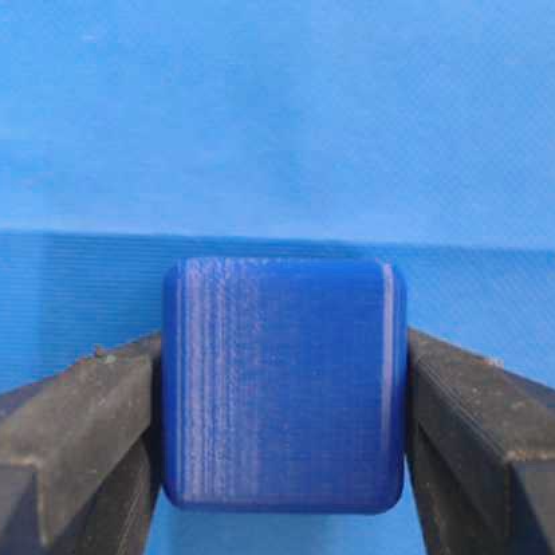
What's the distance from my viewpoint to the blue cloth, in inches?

Roughly 6.6 inches.

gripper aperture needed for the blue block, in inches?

Roughly 1.5 inches.

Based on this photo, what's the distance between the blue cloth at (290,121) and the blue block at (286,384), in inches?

Roughly 2.4 inches.

